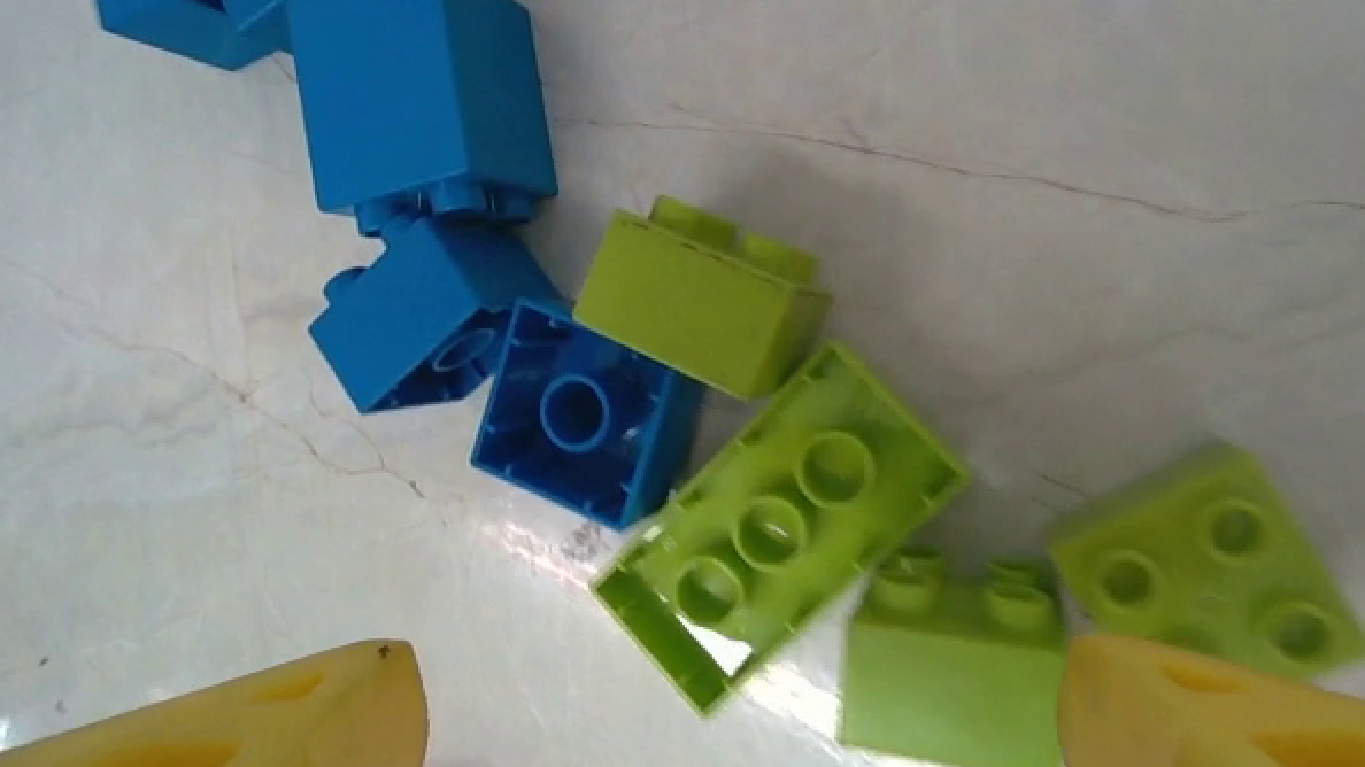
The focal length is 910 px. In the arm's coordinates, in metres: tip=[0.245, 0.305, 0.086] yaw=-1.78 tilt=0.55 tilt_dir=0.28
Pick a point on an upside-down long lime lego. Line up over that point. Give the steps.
Upside-down long lime lego: at (782, 527)
Spot straight below the gripper: (840, 559)
Error right in the image: about -0.010 m
Error up in the image: about 0.005 m
Image right, in the arm's axes = (cos(yaw), sin(yaw)) = (cos(-1.78), sin(-1.78)) = (-0.208, -0.978)
Image up, in the arm's axes = (-sin(yaw), cos(yaw)) = (0.978, -0.208)
Move = error right * image right + error up * image up = -0.010 * (-0.208, -0.978) + 0.005 * (0.978, -0.208) = (0.007, 0.009) m
Target = tip + move = (0.245, 0.305) + (0.007, 0.009) = (0.252, 0.314) m
Length of the move = sqrt(0.007^2 + 0.009^2) = 0.011 m
Lined up to begin with (within 0.02 m)? 0.011 < 0.02, so yes
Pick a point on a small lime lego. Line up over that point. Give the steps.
Small lime lego: at (954, 669)
Spot straight below the gripper: (840, 559)
Error right in the image: about 0.020 m
Error up in the image: about -0.010 m
Image right, in the arm's axes = (cos(yaw), sin(yaw)) = (cos(-1.78), sin(-1.78)) = (-0.208, -0.978)
Image up, in the arm's axes = (-sin(yaw), cos(yaw)) = (0.978, -0.208)
Move = error right * image right + error up * image up = 0.020 * (-0.208, -0.978) + (-0.010) * (0.978, -0.208) = (-0.014, -0.017) m
Target = tip + move = (0.245, 0.305) + (-0.014, -0.017) = (0.231, 0.288) m
Length of the move = sqrt((-0.014)^2 + (-0.017)^2) = 0.022 m
Lined up to begin with (within 0.02 m)? 0.022 >= 0.02, so no
